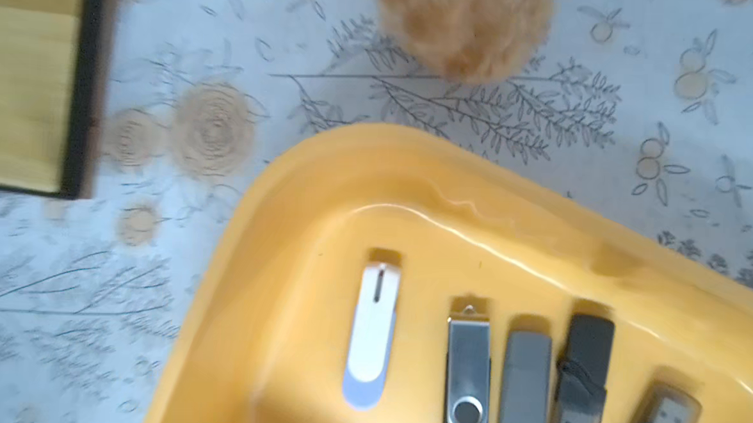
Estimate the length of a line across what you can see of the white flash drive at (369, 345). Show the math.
Actual size ≈ 5.8 cm
Edge pixels: (359, 409), (383, 263)
Size in pixels = √((383 - 359)² + (409 - 263)²) = 148 px
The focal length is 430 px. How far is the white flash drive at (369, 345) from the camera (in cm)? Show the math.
Distance = focal length × actual size / size in pixels = 430 × 5.8 / 148 = 16.9 cm
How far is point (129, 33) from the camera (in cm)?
19.8
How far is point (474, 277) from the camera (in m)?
0.182
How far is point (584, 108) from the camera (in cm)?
17.9
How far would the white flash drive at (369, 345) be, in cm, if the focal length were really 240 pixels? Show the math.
Distance = focal length × actual size / size in pixels = 240 × 5.8 / 148 = 9.4 cm
